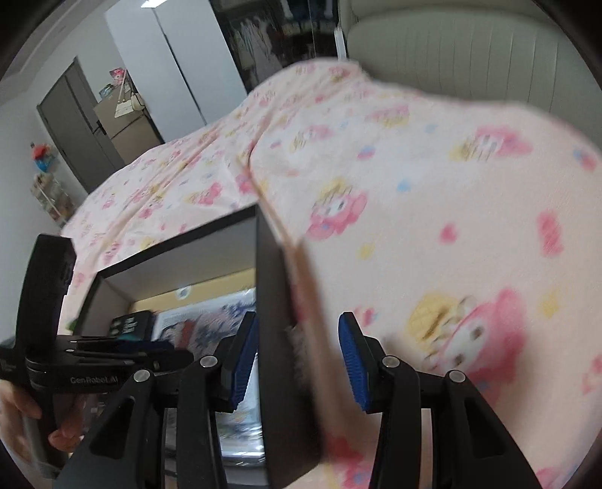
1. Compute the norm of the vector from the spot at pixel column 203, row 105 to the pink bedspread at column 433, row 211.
1.829 m.
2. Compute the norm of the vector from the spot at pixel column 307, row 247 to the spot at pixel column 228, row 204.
0.213 m.
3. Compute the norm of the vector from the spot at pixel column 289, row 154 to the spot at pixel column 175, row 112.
1.603 m.
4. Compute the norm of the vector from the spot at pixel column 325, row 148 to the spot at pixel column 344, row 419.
0.386 m.
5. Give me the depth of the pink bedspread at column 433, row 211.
0.183 m.
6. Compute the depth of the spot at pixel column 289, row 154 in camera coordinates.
0.421 m.
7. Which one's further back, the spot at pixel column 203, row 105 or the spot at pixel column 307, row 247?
The spot at pixel column 203, row 105.
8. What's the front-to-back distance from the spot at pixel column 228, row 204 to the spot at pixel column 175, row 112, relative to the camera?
0.937 m.
